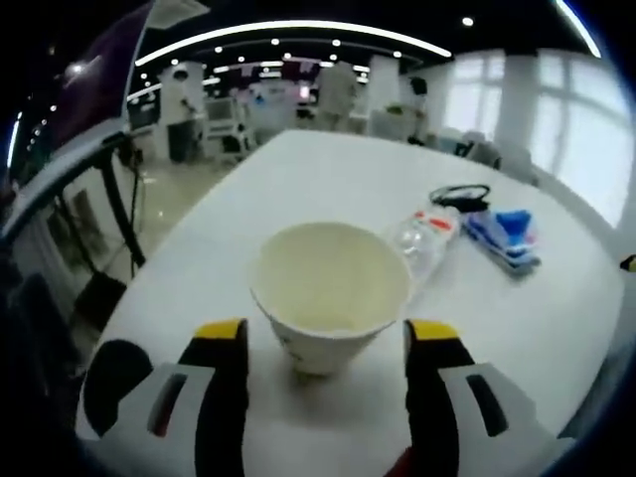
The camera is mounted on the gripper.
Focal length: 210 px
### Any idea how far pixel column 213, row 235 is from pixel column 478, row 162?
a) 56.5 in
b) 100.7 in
b) 100.7 in

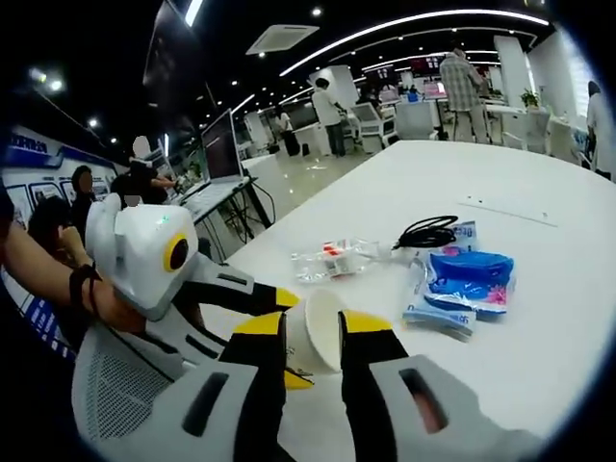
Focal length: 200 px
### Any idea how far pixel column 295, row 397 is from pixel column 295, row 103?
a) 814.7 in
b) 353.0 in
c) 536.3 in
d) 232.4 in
d) 232.4 in

